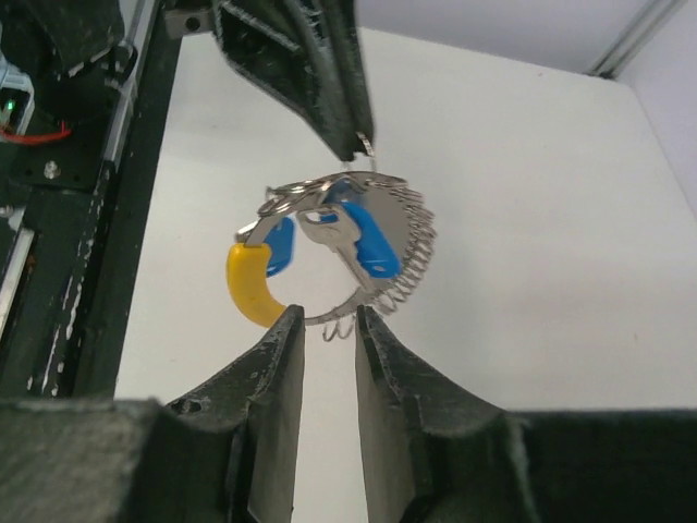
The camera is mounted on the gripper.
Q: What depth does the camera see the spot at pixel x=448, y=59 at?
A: about 68.3 cm
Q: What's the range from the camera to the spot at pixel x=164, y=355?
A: about 37.9 cm
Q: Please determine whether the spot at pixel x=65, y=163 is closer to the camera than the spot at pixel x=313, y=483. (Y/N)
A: N
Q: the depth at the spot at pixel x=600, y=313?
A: about 53.0 cm
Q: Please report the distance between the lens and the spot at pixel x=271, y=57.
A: about 18.0 cm
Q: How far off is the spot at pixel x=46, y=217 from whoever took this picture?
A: about 40.4 cm
